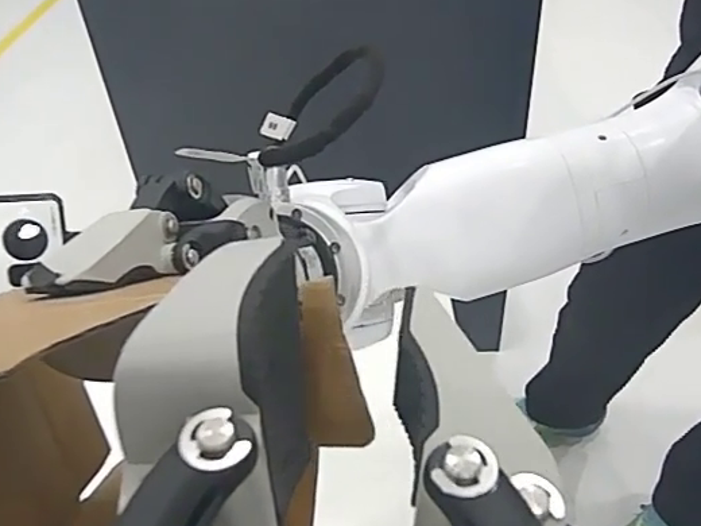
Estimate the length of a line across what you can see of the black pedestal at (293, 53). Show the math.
Physical size ~ 71.1 cm
Edge pixels: (100, 68), (536, 35)
Apparent size = sqrt((536 - 100)**2 + (68 - 35)**2) = 437 px
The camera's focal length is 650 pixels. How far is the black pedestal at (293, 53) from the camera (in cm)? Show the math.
Depth = focal length * physical size / apparent size = 650 * 71.1 / 437 = 105.8 cm
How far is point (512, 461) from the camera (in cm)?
9.1
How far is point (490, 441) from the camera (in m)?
0.094
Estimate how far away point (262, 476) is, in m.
0.089
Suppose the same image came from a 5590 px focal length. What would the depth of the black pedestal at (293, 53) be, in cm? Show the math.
Depth = focal length * physical size / apparent size = 5590 * 71.1 / 437 = 909.5 cm
